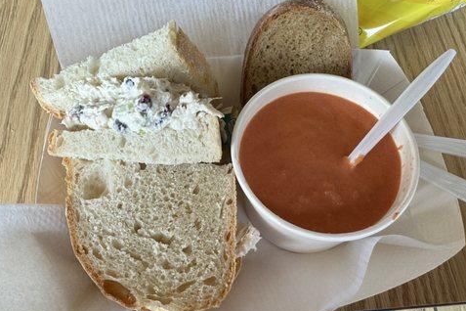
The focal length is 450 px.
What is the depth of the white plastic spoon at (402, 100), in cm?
27.5
